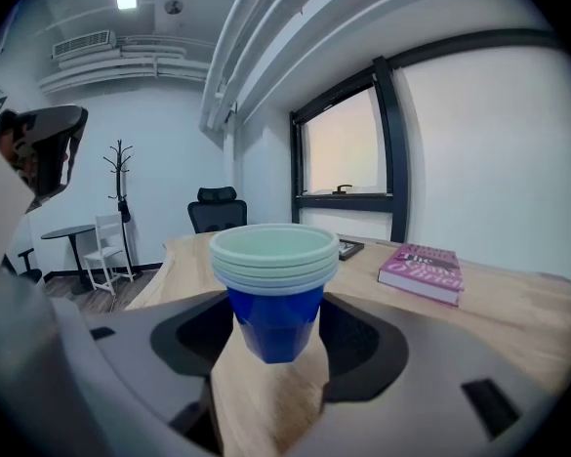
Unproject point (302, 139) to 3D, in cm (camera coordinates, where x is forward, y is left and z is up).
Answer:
(125.7, -16.6, 84.0)

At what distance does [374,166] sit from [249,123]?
58.27 inches

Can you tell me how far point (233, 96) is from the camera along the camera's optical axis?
1075 millimetres

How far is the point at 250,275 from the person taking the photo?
0.190 ft

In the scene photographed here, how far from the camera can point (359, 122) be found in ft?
2.644

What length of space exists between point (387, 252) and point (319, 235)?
449 millimetres

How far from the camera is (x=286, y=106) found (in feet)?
3.746

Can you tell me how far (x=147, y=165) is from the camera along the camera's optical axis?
54.06 inches

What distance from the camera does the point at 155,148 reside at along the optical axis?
138.2 cm

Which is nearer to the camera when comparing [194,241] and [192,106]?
[194,241]

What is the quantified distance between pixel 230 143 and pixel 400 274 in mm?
1894

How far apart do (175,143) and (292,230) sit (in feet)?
7.737

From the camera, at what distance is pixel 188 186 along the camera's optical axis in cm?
173.9

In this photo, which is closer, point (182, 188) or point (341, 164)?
point (341, 164)

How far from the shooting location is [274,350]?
0.259ft

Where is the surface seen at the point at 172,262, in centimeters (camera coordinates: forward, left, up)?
(35.9, 32.7, -10.3)

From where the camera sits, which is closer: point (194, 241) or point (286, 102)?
point (194, 241)
